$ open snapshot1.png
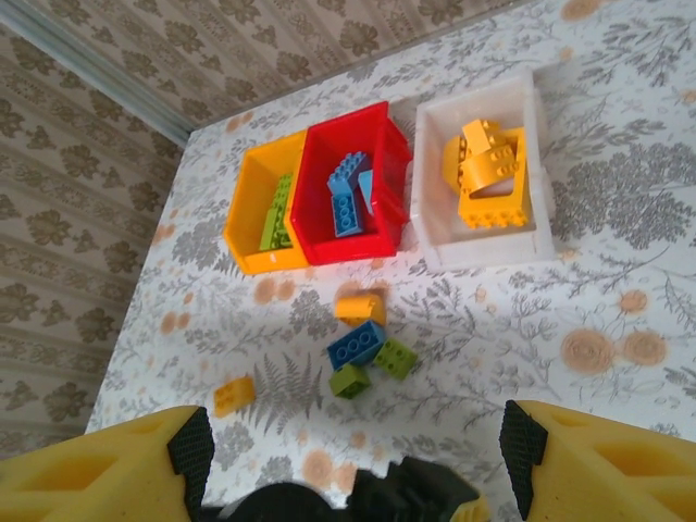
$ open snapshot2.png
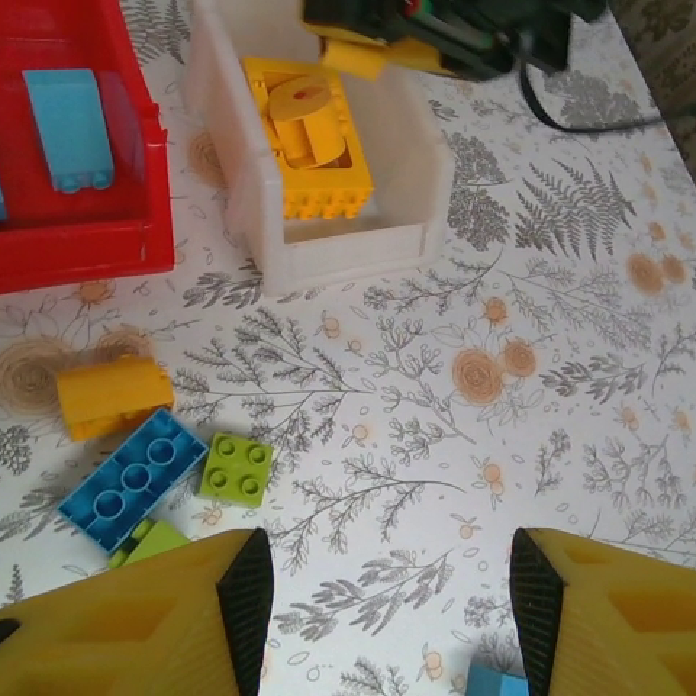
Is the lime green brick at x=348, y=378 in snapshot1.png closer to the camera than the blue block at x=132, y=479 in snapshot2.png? No.
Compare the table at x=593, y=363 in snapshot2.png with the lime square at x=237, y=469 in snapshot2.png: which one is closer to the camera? The lime square.
